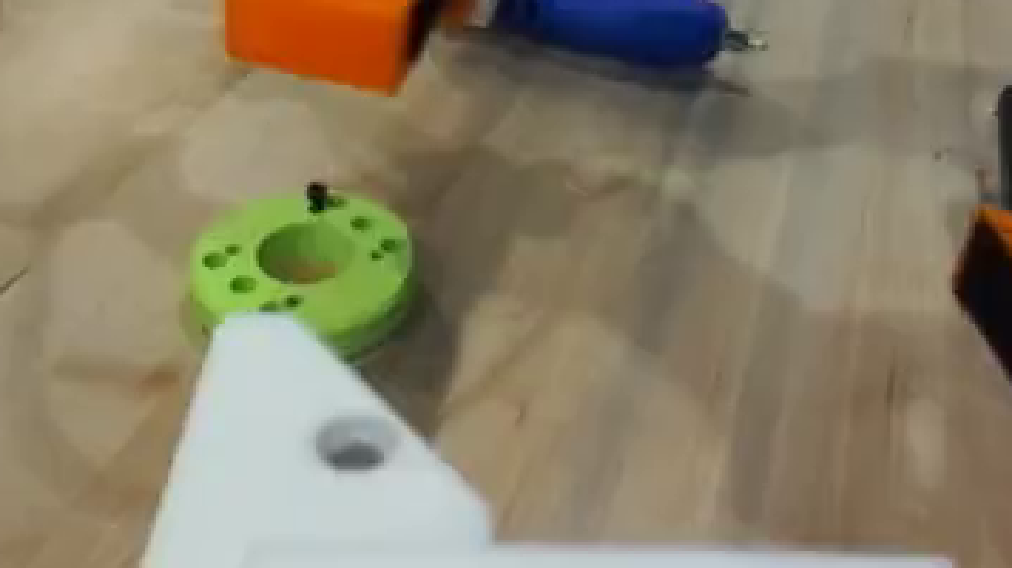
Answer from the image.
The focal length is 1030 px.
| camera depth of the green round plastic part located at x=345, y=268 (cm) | 41.4 |
